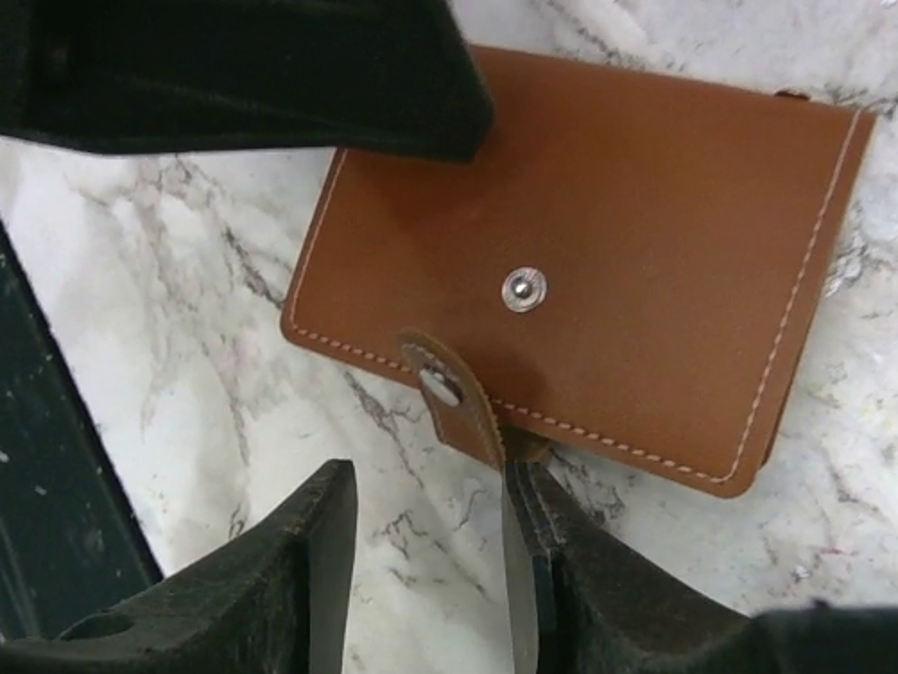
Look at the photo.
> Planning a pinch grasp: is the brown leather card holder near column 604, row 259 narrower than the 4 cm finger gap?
No
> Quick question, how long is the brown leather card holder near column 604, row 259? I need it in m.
0.103 m or so.
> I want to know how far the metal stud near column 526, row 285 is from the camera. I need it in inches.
About 6.1 in.
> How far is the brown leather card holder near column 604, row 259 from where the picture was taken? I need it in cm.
The depth is 14.9 cm.
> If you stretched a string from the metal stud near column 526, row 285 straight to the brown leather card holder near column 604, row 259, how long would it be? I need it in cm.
approx 1.6 cm
